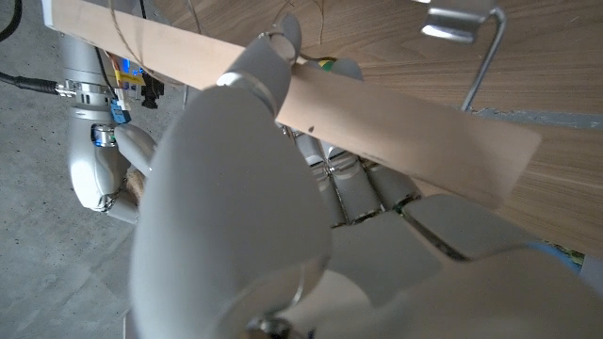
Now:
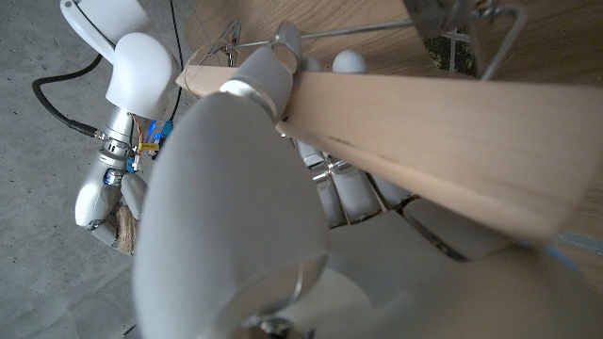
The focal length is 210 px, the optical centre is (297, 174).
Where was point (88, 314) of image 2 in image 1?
[111, 272]
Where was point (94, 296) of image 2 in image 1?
[111, 256]
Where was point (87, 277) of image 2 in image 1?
[98, 242]
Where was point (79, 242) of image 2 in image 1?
[77, 213]
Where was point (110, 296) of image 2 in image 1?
[127, 254]
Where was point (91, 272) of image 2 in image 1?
[101, 238]
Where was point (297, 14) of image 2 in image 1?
out of view
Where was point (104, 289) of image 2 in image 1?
[118, 249]
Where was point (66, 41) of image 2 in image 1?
out of view
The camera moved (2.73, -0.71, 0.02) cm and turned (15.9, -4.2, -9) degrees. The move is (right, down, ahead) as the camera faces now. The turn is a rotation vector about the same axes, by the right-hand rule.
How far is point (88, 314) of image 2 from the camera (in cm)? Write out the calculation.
Match in image 1: (111, 272)
Lens distortion: small, but non-square pixels can throw off triangulation
Depth: about 75.0 cm
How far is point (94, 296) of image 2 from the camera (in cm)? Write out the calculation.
Match in image 1: (111, 256)
Lens distortion: small, but non-square pixels can throw off triangulation
Depth: about 75.3 cm
